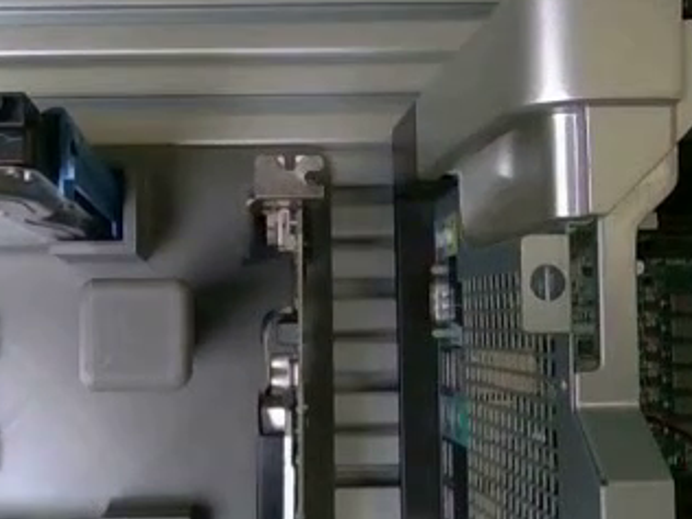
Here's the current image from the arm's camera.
**Calculate the distance from the gpu at pixel column 290, row 408 to the holder at pixel column 36, row 469.**
131 millimeters

**Length of the straight line joining the case at pixel column 563, row 143 and the surface at column 231, row 82?**
192 millimeters

**In this picture, how far from the camera is the gpu at pixel column 290, row 408?**
286 millimeters

**Checking: how far is the surface at column 517, row 450 from the surface at column 382, row 228?**
134 millimeters

**Judging by depth only, is the case at pixel column 563, row 143 nearer to the viewer than the holder at pixel column 36, row 469?**
yes

**Distance between the surface at column 134, row 9 and the surface at column 390, row 463 please**
224 millimeters

**How far into the scene is the surface at column 390, row 463, counting from the camera?**
368 millimeters

**Can you tell how far the surface at column 134, row 9 is from the camera?**
369 millimeters

